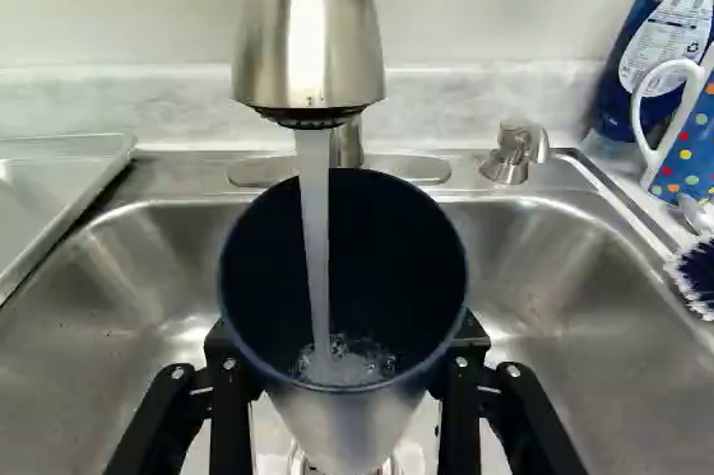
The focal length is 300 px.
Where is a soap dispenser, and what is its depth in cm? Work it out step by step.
Position in the image: (513, 152)
Endpoints: (503, 183), (532, 122)
Apparent size = √((532 − 503)² + (183 − 122)²) = 68 px
Physical size ≈ 6.4 cm
Depth = focal length × physical size ÷ apparent size = 300 × 6.4 ÷ 68 = 28.2 cm
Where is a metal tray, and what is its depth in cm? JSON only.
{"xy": [18, 201], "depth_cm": 30.1}
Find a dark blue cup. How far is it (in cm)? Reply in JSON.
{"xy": [343, 417], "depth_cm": 9.1}
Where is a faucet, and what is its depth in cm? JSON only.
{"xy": [314, 21], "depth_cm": 8.7}
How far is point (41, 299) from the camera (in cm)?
24.0
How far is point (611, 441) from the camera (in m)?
0.25
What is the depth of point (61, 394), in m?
0.26
